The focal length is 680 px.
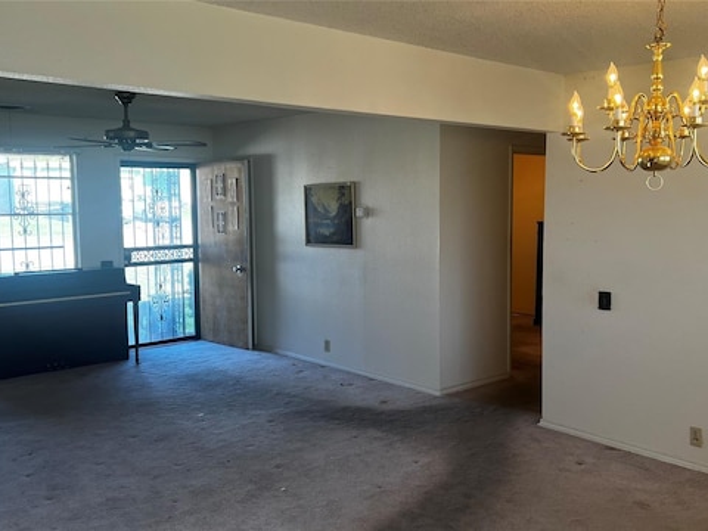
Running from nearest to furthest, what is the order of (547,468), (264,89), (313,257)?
(264,89) < (547,468) < (313,257)

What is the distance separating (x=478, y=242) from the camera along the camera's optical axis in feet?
18.7

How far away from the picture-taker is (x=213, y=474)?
4.04 meters

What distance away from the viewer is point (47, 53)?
2.38 metres

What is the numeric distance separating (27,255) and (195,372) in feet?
6.95

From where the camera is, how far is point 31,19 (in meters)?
2.34

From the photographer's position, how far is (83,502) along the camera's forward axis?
12.2 ft

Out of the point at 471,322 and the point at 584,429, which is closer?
the point at 584,429

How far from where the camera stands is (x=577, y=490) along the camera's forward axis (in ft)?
12.1

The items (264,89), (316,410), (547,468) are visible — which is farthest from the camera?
(316,410)

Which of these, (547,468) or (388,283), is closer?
(547,468)

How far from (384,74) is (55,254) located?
4.96 metres

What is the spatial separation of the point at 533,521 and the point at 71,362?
16.2ft

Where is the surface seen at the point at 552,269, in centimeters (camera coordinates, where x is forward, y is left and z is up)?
(456, -134, -2)

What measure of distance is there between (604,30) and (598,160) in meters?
1.31

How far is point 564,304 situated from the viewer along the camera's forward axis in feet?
14.8

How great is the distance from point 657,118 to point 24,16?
6.94 feet

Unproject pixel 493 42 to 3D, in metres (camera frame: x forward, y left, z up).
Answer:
(3.40, -0.70, 1.12)

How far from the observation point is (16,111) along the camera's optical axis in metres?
6.62

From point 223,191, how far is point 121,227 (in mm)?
1131

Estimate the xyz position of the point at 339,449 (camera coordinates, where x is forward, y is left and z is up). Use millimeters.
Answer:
(4386, 88, -1176)

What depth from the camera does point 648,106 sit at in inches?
86.9

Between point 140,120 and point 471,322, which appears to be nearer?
point 471,322
